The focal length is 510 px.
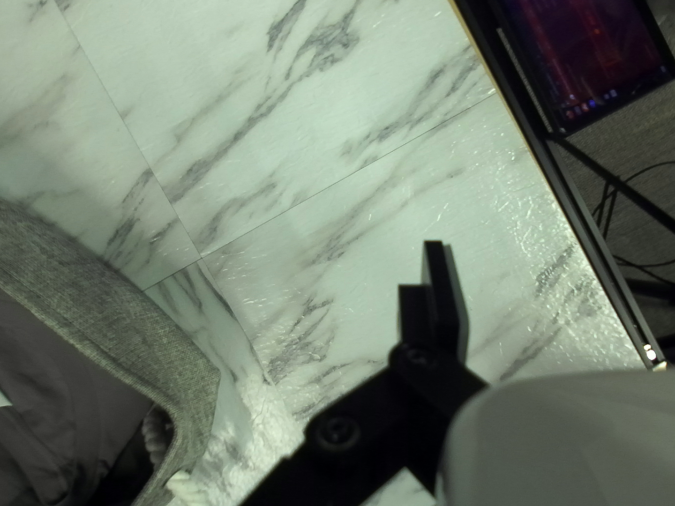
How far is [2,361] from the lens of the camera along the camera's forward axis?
45.0cm

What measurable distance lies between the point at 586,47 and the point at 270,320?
39.2 cm

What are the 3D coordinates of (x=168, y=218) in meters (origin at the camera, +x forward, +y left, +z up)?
(0.478, 0.153, 0.032)

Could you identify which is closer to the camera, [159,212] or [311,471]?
[311,471]

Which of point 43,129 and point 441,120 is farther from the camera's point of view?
point 43,129

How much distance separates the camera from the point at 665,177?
4.283 ft

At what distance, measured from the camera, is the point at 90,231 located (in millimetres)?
485

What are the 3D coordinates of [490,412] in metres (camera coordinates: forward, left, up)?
(0.072, -0.022, -0.023)

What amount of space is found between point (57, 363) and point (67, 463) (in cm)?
8.7

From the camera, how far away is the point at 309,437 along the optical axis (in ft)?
0.30

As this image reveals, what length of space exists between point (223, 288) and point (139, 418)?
0.455 ft

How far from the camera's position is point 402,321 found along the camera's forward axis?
0.392 feet

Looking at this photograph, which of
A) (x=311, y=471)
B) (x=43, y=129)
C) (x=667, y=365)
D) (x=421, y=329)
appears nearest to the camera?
(x=311, y=471)

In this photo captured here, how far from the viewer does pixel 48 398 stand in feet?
1.49

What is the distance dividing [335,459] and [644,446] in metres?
0.05

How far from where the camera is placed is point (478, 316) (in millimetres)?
457

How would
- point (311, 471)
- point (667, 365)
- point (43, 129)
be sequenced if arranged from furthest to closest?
point (43, 129) > point (667, 365) > point (311, 471)

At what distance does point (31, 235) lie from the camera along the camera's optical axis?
1.388 ft

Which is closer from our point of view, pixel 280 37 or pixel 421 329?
pixel 421 329

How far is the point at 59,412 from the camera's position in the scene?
0.46m

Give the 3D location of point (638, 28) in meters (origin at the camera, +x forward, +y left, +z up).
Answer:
(0.489, -0.302, 0.226)

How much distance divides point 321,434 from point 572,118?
438 millimetres

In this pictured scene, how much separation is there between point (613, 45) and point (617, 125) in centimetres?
98.0
